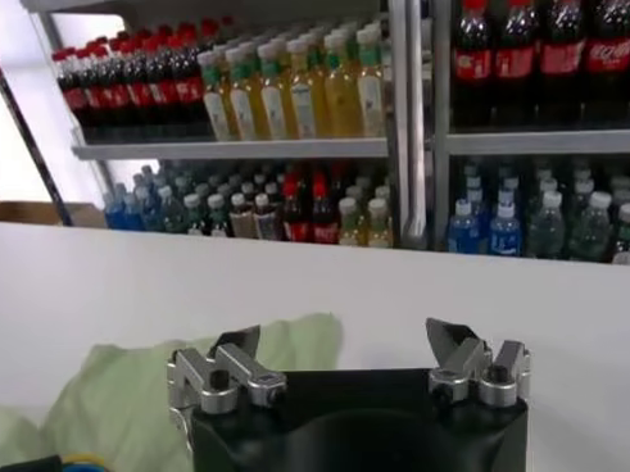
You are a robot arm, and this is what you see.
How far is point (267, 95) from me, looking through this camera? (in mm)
It's about 904 mm away.

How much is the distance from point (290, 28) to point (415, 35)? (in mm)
roughly 521 mm

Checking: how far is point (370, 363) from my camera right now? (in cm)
Approximately 25.4 cm.

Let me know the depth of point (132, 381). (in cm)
27.3 cm or so.

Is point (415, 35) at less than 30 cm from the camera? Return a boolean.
false

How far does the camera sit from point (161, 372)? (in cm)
27.7 cm.

